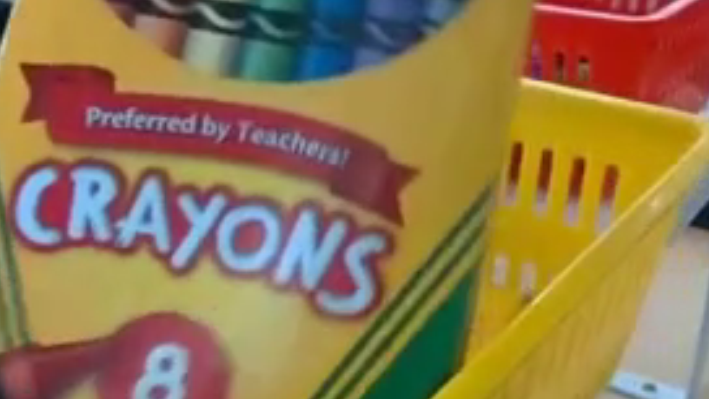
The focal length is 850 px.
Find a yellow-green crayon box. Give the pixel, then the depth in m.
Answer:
(246, 196), 0.134 m

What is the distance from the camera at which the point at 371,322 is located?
124 mm

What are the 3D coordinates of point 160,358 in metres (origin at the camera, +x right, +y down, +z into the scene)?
(-0.030, 0.025, 0.133)

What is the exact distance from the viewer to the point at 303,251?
0.425 ft

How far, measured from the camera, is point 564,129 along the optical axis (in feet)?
0.739

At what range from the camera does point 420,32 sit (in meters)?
0.132

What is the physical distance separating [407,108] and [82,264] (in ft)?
0.188

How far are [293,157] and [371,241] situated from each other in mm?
18

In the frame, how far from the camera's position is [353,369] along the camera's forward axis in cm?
12.4

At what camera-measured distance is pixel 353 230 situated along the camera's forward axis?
0.128m

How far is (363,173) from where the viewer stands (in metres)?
0.130

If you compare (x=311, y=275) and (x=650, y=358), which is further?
(x=650, y=358)

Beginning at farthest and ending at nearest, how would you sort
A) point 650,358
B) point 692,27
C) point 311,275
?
point 650,358 > point 692,27 > point 311,275

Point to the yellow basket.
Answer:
[639,222]

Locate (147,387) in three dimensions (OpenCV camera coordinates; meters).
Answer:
(-0.032, 0.030, 0.133)

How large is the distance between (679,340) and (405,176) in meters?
0.326

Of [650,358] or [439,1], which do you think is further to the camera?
[650,358]

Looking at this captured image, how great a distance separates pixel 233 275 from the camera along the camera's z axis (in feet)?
0.432

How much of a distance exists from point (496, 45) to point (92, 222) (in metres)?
0.069
